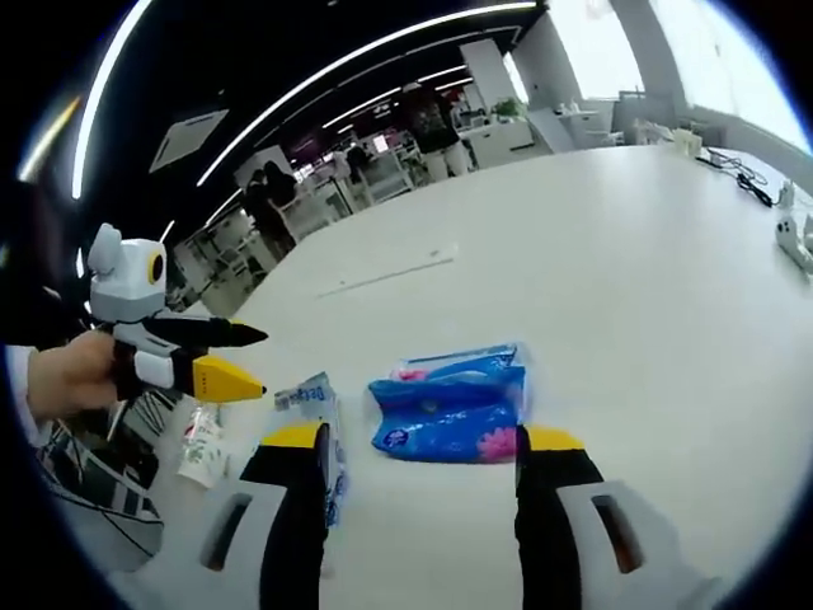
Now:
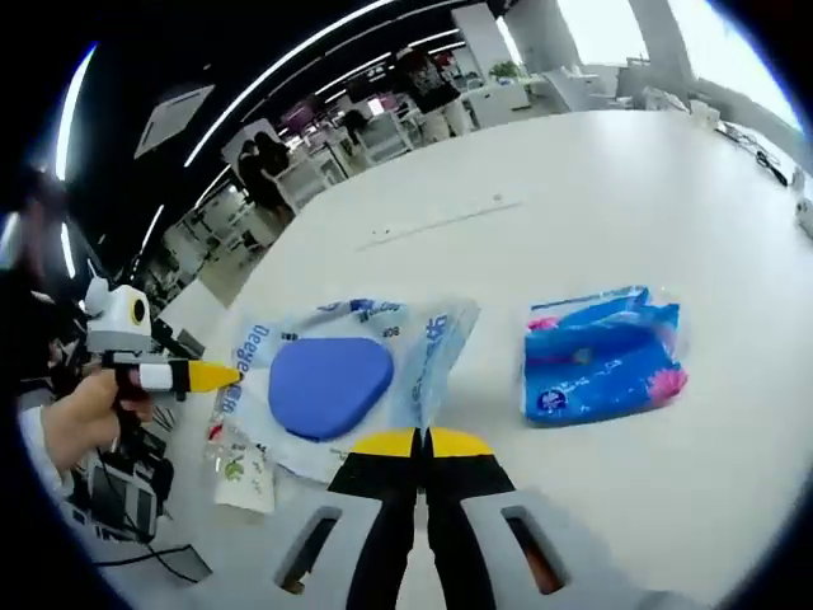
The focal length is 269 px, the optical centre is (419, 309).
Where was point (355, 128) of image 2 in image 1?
[357, 166]
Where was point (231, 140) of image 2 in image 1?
[244, 164]
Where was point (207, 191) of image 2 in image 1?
[218, 211]
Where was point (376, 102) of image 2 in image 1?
[381, 139]
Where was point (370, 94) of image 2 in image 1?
[376, 131]
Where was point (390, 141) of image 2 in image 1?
[391, 179]
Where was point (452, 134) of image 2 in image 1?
[451, 174]
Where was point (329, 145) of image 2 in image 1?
[335, 179]
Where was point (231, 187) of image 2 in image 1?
[242, 210]
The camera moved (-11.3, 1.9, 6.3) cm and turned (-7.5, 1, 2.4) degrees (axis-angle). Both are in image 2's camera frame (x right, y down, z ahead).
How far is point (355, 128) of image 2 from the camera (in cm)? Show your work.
Same point in image 1: (357, 166)
Lens distortion: too large to triangulate
Depth ≈ 211.1 cm
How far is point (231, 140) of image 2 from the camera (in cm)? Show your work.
Same point in image 1: (244, 164)
Lens distortion: too large to triangulate
Depth ≈ 353.9 cm
